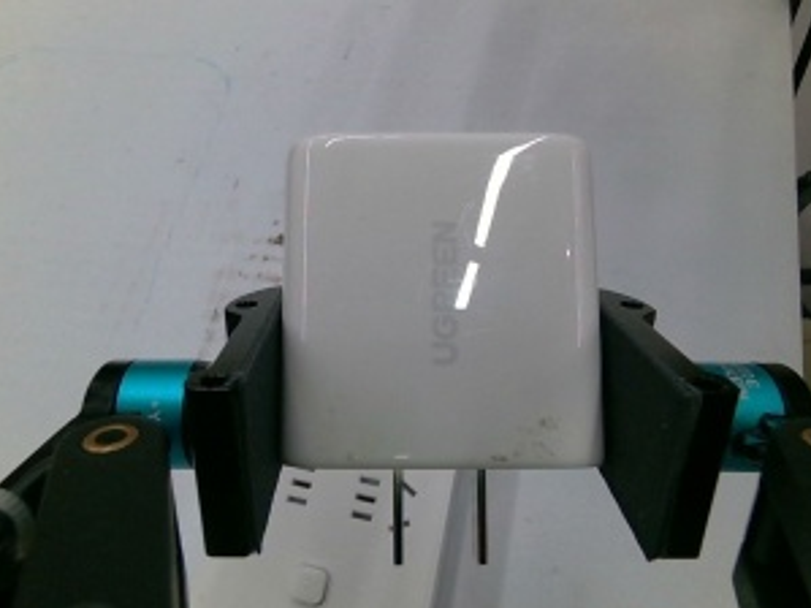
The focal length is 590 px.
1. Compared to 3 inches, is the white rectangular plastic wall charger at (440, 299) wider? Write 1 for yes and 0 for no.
0
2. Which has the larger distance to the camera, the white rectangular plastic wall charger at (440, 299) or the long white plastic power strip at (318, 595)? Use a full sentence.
Comparing the white rectangular plastic wall charger at (440, 299) with the long white plastic power strip at (318, 595), the object at greater depth is the long white plastic power strip.
